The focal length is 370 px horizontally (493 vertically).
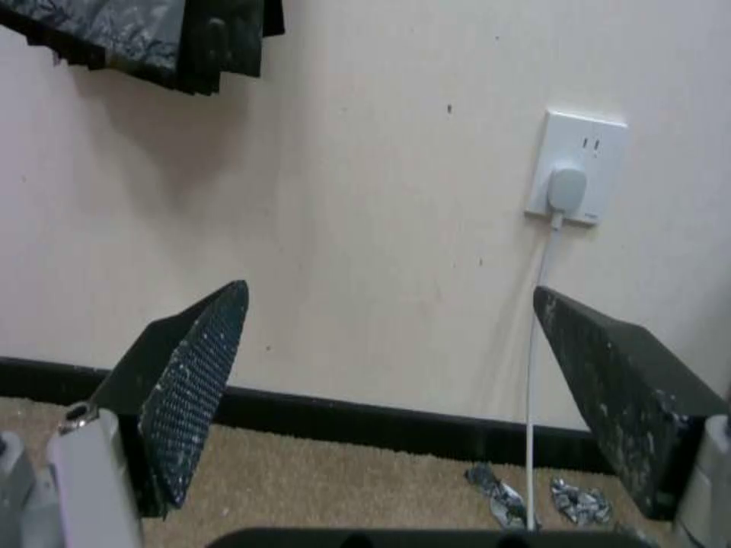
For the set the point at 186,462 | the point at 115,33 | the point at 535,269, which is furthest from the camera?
the point at 535,269

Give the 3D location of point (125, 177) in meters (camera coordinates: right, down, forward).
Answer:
(-0.291, -0.090, 0.449)

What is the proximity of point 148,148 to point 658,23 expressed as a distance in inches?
21.57

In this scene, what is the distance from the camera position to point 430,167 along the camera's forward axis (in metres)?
0.415

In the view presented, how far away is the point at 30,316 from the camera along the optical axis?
0.532 m

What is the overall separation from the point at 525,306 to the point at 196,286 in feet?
1.424

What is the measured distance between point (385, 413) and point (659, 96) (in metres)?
0.436

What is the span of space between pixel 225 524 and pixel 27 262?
37.8cm

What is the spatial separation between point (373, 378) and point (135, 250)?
345mm

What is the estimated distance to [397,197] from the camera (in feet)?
1.414

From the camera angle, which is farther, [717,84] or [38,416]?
[38,416]

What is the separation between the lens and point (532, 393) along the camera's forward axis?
20.15 inches

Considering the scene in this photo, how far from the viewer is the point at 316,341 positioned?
51.5 cm

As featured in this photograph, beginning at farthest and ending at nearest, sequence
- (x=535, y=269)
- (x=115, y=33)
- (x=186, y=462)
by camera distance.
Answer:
(x=535, y=269)
(x=115, y=33)
(x=186, y=462)

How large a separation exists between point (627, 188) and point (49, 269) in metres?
0.733

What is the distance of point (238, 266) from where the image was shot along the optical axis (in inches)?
18.92

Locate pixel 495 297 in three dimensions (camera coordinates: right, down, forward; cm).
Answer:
(16.7, 2.1, 47.0)

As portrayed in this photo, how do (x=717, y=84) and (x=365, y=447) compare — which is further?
(x=365, y=447)

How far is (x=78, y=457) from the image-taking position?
0.218 ft

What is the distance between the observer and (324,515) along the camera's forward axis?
47.9 centimetres

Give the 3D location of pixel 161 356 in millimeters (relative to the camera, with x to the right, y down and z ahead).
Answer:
(-48, 14, 87)

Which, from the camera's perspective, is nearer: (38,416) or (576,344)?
(576,344)

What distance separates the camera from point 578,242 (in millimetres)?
435
